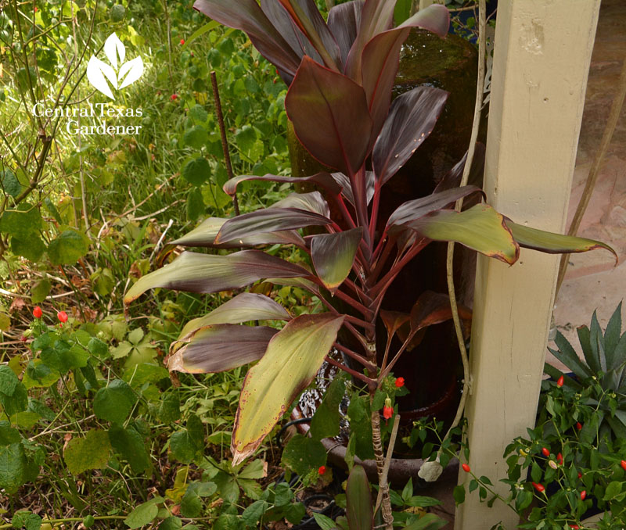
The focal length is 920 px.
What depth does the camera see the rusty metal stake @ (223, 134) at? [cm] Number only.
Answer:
176.4
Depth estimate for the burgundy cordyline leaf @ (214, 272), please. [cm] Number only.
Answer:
148.3
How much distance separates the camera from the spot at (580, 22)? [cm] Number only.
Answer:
128.8
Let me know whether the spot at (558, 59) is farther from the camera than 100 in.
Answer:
no
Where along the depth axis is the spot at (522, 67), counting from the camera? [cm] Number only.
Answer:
131.9
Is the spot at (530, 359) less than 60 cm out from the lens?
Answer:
no
